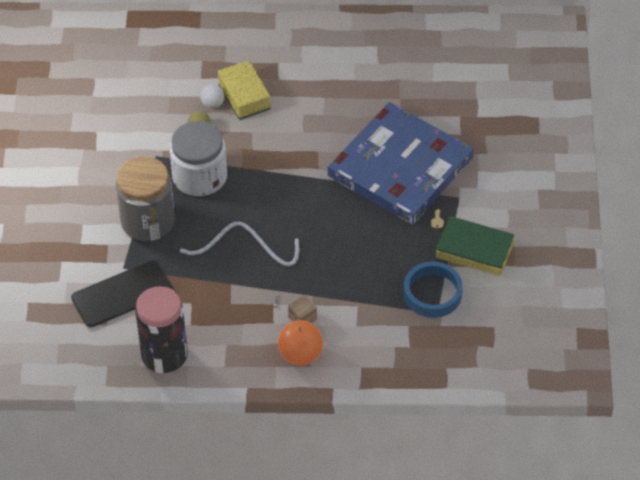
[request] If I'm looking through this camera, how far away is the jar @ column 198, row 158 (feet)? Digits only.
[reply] 11.7
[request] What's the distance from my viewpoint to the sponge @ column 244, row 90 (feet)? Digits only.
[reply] 12.3
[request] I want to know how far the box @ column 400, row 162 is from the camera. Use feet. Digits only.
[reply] 12.0
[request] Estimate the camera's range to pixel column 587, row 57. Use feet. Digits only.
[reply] 12.5
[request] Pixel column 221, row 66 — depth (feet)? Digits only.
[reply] 12.5
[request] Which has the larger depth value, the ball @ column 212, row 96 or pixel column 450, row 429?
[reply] pixel column 450, row 429
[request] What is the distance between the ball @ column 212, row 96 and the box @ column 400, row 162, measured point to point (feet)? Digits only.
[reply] 1.1
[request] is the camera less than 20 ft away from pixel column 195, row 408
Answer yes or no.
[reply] yes
